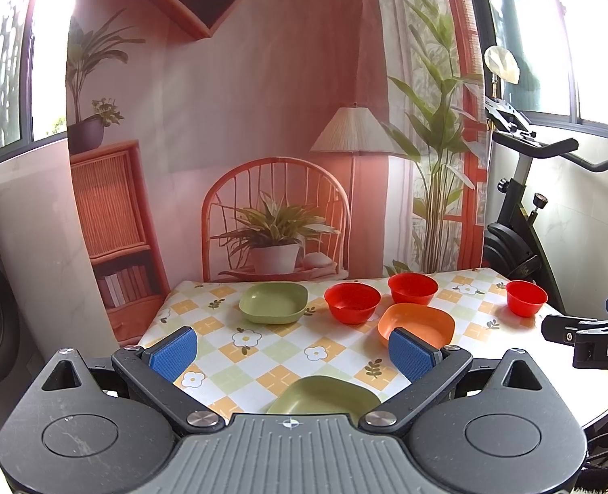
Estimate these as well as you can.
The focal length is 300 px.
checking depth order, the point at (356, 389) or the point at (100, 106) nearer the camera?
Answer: the point at (356, 389)
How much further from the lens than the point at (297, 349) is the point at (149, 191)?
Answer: roughly 16.5 centimeters
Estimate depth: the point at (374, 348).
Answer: roughly 54.1 centimeters
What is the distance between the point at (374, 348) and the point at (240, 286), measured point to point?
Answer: roughly 40.5 centimeters
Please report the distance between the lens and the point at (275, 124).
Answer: roughly 72.7 centimeters
